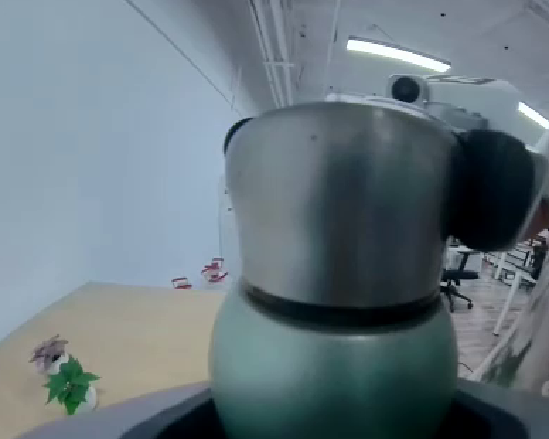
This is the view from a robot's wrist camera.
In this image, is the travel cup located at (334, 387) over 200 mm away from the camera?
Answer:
no
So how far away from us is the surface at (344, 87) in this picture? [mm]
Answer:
5316 mm
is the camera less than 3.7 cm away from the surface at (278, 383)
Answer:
no
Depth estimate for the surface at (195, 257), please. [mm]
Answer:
2099 mm
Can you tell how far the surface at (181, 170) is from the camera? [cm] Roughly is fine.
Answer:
187 cm
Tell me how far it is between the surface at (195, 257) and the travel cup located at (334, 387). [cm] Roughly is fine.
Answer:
220 cm
